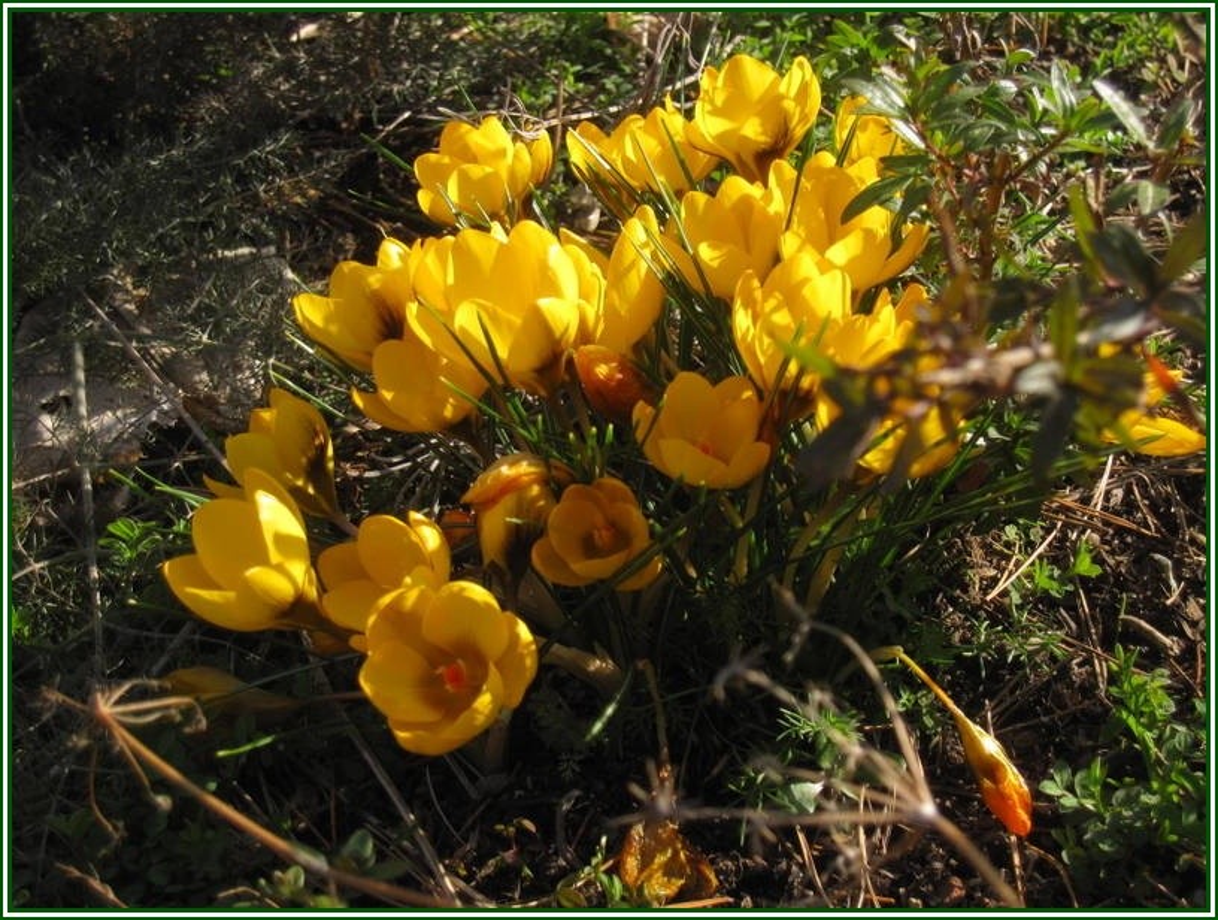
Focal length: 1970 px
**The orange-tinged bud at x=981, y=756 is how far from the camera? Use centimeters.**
The camera is 52.5 centimetres from the orange-tinged bud at x=981, y=756.

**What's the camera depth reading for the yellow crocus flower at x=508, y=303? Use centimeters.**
About 50.6 centimetres.

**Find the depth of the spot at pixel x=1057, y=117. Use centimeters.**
Maybe 51.6 centimetres.

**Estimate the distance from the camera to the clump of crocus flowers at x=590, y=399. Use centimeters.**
I'd say 51.6 centimetres.

